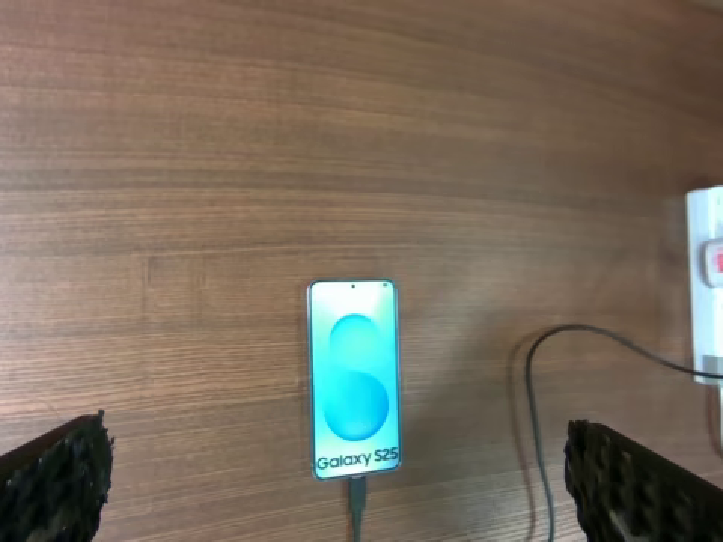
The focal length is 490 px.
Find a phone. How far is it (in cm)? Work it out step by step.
Position in the image: (351, 306)
Edges: (351, 281), (358, 473)
Size in the image = sqrt((358 - 351)^2 + (473 - 281)^2) = 192 px
True size ≈ 14.4 cm
Distance = focal length * true size / size in the image = 490 * 14.4 / 192 = 36.8 cm
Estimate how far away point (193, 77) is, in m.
0.349
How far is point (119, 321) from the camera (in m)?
0.322
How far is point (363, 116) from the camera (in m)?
0.393
